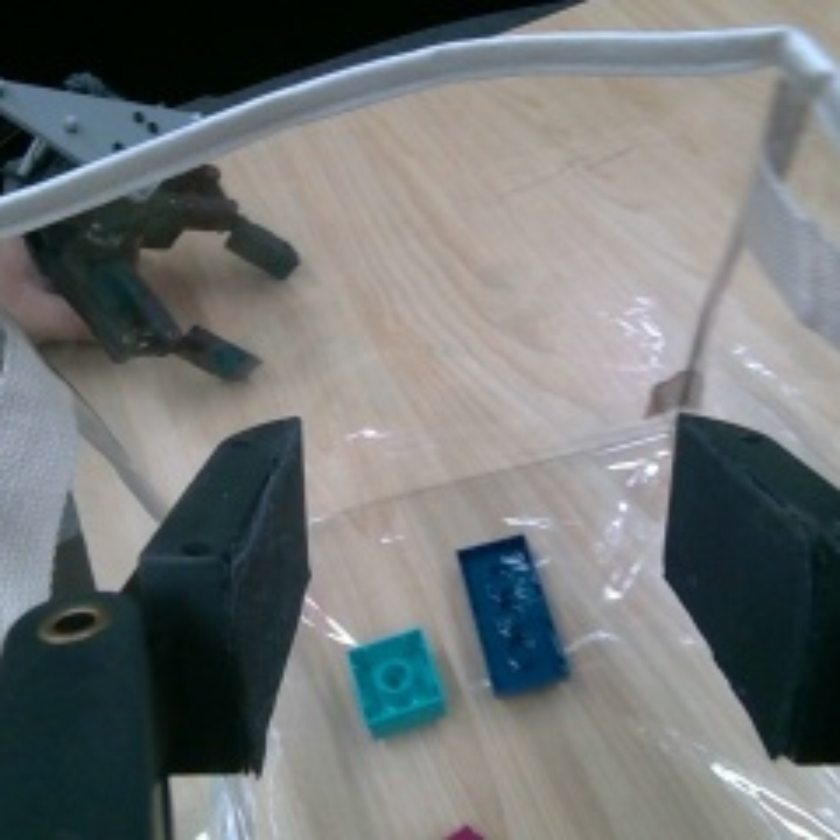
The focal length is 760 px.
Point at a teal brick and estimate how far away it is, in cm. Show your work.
Position in the image: (397, 680)
Edges: (383, 637), (413, 727)
Apparent span = √((413 − 383)² + (727 − 637)²) = 95 px
True span ≈ 3.6 cm
Depth = focal length × true span / apparent span = 760 × 3.6 / 95 = 28.8 cm
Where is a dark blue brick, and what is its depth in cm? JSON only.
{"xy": [512, 614], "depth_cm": 31.7}
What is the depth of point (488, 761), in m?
0.298
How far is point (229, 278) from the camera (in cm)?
45.2
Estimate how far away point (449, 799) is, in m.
0.292
